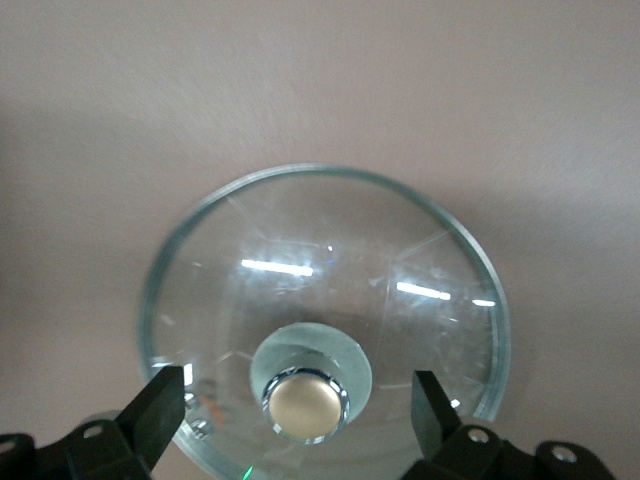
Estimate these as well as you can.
How far is it from the fingertips to the lid seen at (x=301, y=260)? Answer: The fingertips are 3.8 inches from the lid seen at (x=301, y=260).
